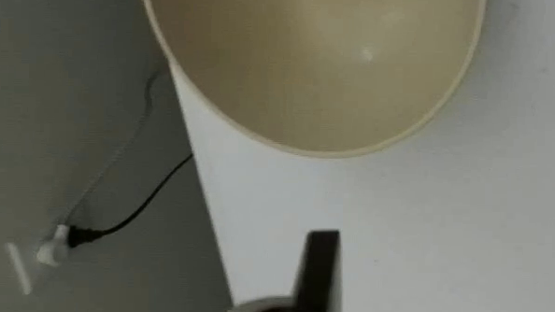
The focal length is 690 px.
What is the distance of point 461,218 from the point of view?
14.63 inches

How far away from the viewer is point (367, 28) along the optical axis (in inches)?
13.79

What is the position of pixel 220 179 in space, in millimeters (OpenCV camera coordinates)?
(-34, 15, 443)

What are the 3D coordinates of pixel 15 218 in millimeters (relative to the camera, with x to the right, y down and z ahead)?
(-291, 72, 847)

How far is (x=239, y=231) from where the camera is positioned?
45.2cm

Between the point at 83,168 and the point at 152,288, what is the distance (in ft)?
0.692

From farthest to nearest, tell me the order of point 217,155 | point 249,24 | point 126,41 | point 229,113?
point 126,41 → point 217,155 → point 249,24 → point 229,113

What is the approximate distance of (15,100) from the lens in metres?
0.841

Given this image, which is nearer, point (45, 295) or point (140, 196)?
point (45, 295)

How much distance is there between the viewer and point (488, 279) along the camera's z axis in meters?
0.378

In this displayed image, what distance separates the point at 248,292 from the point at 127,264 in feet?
1.787

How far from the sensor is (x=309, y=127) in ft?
1.055

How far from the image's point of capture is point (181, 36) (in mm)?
323

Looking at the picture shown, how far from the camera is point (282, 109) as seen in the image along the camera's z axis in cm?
33.0

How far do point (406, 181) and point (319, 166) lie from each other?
0.054 metres

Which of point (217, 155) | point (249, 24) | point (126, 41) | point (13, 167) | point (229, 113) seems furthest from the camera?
point (126, 41)

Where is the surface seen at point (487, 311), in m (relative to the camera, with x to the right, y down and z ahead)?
(0.122, 0.092, 0.386)

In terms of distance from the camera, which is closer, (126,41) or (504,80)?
(504,80)

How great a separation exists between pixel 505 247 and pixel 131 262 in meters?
0.705

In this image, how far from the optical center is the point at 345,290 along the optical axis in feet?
1.408

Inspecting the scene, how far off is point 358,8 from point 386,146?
0.328 ft

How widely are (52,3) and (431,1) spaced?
0.652 m

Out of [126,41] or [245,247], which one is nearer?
[245,247]
